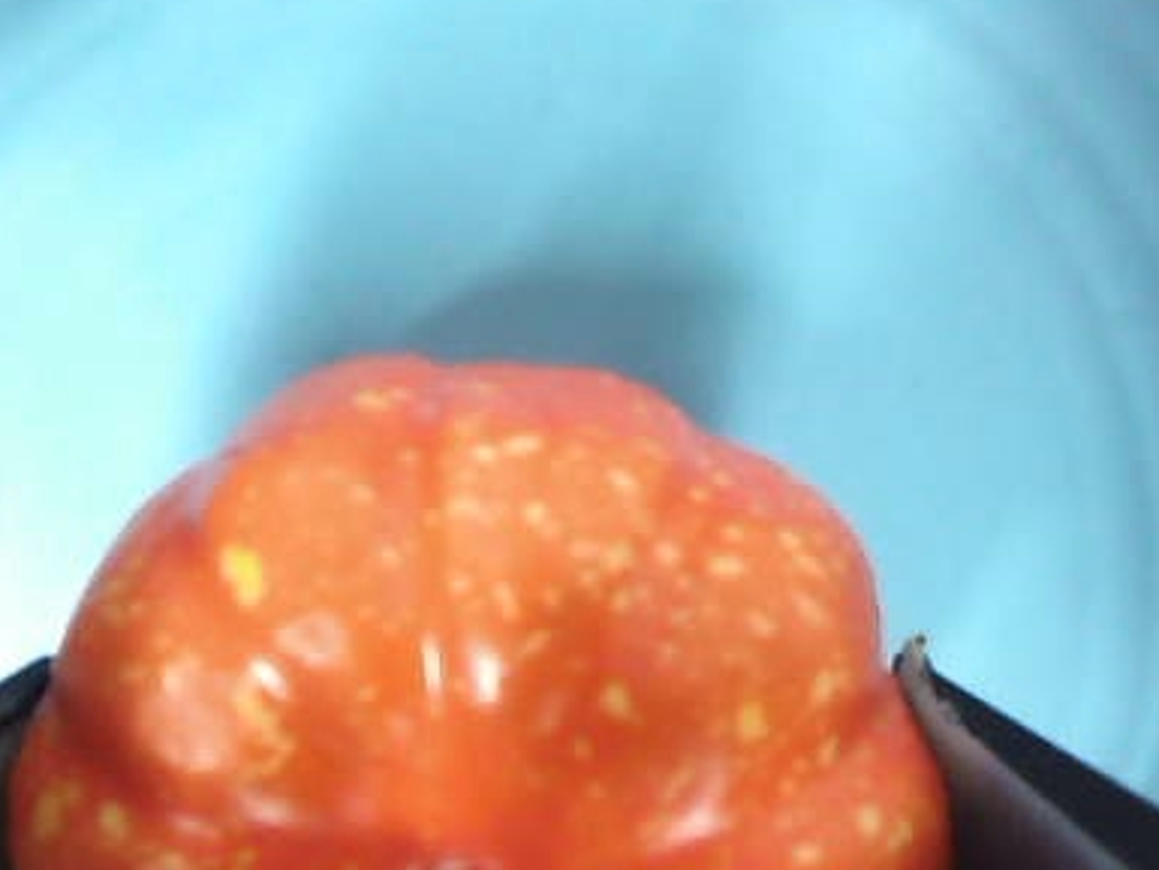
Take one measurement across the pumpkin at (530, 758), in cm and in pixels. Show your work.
Physical span ≈ 7.1 cm
Edge pixels: (22, 758), (925, 758)
Span in the image = 925 - 22 = 903 px
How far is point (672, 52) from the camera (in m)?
0.16
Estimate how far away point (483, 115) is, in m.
0.16
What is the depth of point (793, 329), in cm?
16.5
